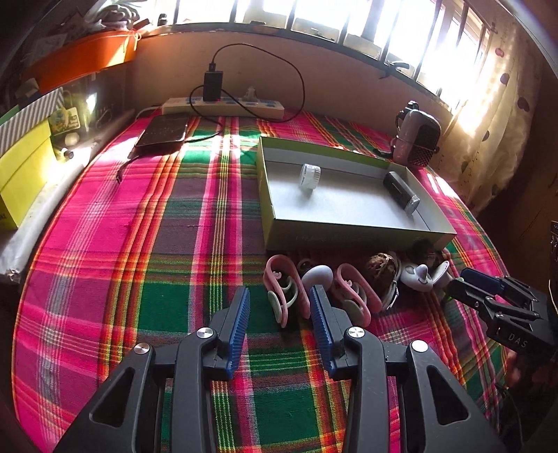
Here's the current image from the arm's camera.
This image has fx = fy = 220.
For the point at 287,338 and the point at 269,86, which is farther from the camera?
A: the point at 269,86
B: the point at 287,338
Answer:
A
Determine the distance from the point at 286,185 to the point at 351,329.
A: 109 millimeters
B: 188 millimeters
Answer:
B
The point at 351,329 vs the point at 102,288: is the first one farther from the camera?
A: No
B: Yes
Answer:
A
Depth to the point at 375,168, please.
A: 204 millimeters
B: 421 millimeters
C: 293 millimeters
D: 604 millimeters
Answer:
C
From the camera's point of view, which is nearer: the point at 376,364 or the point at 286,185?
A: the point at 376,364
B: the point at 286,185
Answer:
A
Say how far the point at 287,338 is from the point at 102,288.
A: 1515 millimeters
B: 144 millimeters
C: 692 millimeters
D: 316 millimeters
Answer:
B
